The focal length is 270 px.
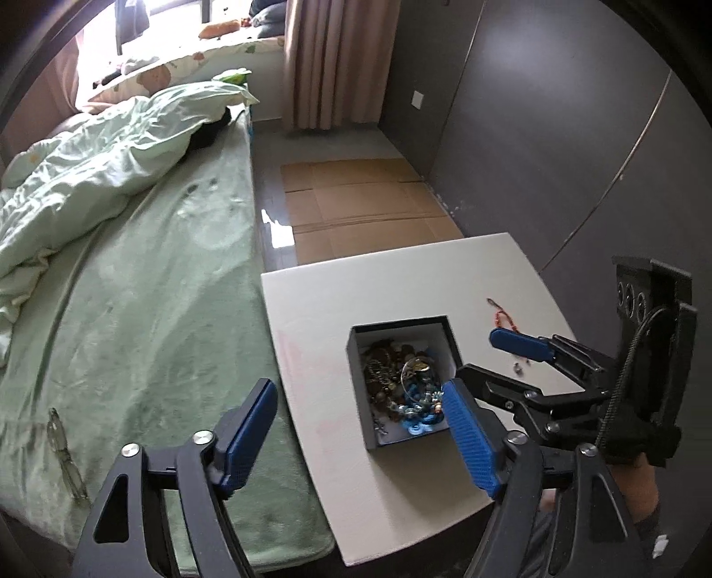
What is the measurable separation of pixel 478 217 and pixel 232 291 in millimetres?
939

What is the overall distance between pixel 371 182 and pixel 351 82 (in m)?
0.672

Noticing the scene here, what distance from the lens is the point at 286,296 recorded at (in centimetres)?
32.2

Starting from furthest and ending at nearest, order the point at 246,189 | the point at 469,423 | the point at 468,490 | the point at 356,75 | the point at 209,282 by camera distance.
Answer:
the point at 356,75
the point at 246,189
the point at 209,282
the point at 468,490
the point at 469,423

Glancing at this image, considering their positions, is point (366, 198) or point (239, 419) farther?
point (366, 198)

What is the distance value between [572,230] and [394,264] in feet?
1.962

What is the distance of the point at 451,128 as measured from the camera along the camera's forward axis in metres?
0.911

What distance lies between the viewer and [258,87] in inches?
41.75

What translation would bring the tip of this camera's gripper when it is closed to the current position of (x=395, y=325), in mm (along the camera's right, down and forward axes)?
(38, -19, 137)

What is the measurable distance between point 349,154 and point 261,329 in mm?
1286

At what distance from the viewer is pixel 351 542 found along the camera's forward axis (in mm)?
194

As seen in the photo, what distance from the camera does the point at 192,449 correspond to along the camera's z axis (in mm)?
64

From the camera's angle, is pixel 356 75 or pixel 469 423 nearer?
pixel 469 423

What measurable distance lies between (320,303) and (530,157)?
789 millimetres

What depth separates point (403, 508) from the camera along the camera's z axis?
8.54 inches

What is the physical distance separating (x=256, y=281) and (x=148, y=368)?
0.181 metres

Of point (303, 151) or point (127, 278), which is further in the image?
point (303, 151)

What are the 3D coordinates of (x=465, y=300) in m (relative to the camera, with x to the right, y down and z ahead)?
(0.146, -0.012, 0.355)

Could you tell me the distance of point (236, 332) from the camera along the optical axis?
294 millimetres

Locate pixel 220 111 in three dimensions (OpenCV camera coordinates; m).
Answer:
(-0.339, -0.488, 0.482)

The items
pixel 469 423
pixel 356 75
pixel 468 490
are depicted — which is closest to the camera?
pixel 469 423

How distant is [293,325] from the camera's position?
304 mm

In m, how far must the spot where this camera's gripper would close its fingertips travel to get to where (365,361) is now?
0.149

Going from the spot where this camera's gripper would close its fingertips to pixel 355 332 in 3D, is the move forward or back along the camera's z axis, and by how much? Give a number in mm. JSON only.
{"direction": "forward", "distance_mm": 118}

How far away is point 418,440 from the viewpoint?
0.842ft

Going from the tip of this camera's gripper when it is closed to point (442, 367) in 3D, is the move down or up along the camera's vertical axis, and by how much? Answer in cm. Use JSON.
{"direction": "down", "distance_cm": 2.6}

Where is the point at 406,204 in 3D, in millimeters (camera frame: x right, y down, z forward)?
(210, -449, 1105)
